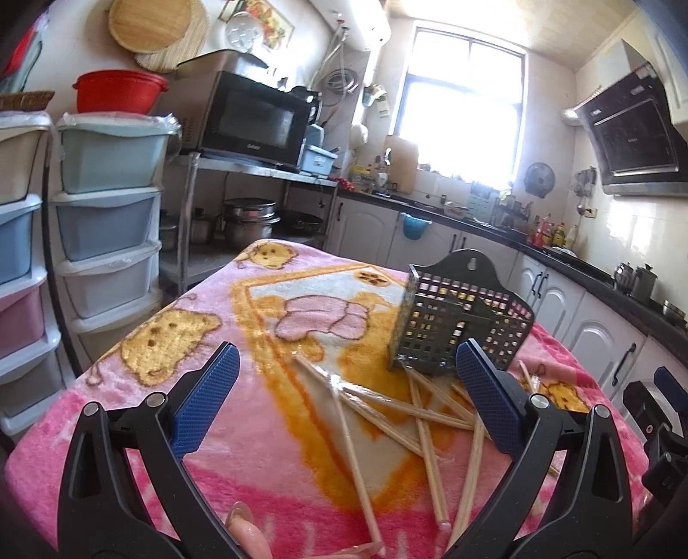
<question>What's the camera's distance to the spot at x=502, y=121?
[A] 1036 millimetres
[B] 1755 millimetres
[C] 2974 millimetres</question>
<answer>[B] 1755 millimetres</answer>
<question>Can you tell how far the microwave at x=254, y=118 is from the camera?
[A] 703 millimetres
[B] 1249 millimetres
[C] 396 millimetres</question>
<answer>[A] 703 millimetres</answer>
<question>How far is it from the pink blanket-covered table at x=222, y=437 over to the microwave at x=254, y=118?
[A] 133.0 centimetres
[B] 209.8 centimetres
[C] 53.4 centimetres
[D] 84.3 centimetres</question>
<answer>[D] 84.3 centimetres</answer>
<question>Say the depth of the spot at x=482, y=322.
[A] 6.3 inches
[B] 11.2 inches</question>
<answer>[B] 11.2 inches</answer>
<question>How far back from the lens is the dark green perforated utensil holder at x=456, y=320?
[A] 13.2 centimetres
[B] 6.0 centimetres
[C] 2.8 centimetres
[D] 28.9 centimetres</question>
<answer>[D] 28.9 centimetres</answer>
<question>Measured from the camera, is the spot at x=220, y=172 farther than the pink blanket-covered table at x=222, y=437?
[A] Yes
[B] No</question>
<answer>[A] Yes</answer>
